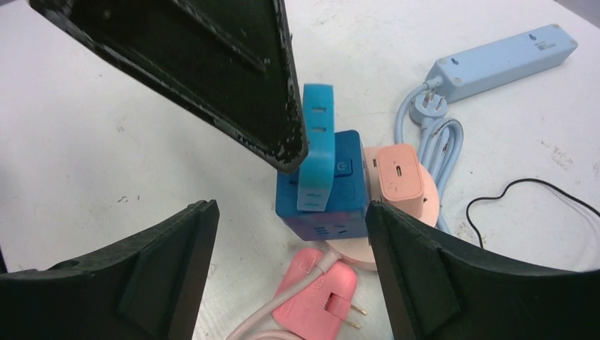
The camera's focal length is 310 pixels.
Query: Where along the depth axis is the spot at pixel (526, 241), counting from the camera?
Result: Roughly 278 millimetres.
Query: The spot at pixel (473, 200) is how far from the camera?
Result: Roughly 291 millimetres.
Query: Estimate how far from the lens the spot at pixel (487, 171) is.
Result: Roughly 308 millimetres.
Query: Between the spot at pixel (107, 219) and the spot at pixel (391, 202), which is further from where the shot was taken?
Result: The spot at pixel (107, 219).
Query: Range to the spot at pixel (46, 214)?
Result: Roughly 291 millimetres.
